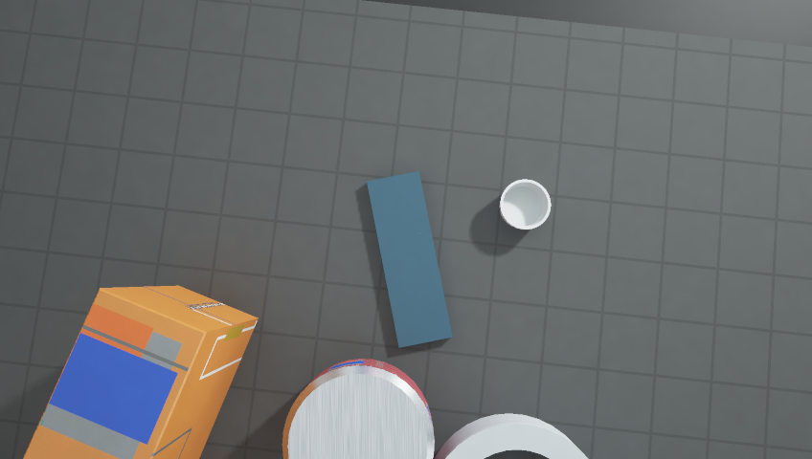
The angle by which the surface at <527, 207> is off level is 0 degrees.
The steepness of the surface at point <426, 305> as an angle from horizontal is 0 degrees.
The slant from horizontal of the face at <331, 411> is 0 degrees.
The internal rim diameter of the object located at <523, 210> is 1 in.
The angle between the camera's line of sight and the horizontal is 85 degrees.
